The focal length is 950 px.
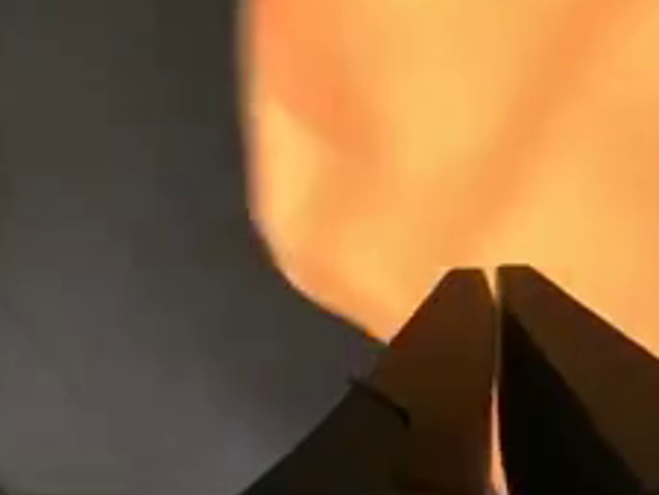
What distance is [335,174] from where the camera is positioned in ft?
0.528

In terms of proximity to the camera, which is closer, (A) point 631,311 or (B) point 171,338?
(A) point 631,311

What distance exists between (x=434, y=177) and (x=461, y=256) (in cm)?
1.5

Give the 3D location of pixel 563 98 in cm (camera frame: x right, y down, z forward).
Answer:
(3.6, -2.3, 14.0)

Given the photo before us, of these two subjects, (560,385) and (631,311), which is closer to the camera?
(560,385)

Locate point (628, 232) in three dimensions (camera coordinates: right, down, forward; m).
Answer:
(0.047, -0.002, 0.148)

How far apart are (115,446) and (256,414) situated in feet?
0.125

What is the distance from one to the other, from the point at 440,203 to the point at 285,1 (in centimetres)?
4.2

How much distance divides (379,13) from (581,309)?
2.70 inches

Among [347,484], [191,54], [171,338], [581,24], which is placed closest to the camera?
[347,484]

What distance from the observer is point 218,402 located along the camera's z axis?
7.93 inches

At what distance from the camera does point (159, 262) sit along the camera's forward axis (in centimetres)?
18.6

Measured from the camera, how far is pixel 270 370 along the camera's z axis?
192mm

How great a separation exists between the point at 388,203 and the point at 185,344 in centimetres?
5.8

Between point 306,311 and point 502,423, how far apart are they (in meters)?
0.091

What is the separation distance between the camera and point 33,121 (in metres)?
0.178

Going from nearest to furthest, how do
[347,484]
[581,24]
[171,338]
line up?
[347,484], [581,24], [171,338]

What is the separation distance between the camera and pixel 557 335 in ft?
0.276

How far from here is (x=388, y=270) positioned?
168mm

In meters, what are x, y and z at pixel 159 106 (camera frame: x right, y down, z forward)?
(-0.030, -0.025, 0.167)

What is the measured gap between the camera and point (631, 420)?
0.068 m

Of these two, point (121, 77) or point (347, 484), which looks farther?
point (121, 77)

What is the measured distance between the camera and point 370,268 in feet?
0.556
